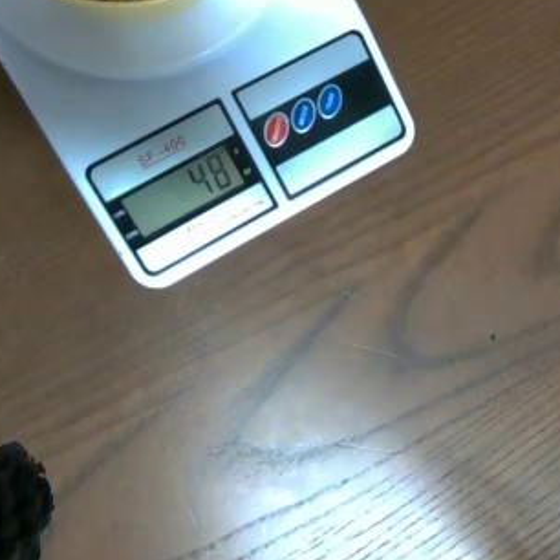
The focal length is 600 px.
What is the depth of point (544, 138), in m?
0.322
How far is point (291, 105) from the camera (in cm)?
27.5
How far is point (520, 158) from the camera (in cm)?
32.0
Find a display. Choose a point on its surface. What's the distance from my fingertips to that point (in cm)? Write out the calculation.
Where the fingertips would meet: at (323, 489), depth ~ 9.5 cm
Display: at (207, 178), depth ~ 27.1 cm
Forward = object depth - fingertip depth = 27.1 - 9.5 = 17.6 cm
Right of the fingertips ~ -5.4 cm
Down from the fingertips ~ -7.9 cm
Straight-line distance = sqrt(forward**2 + right**2 + down**2) = sqrt(17.6**2 + (-5.4)**2 + (-7.9)**2) = 20.0 cm
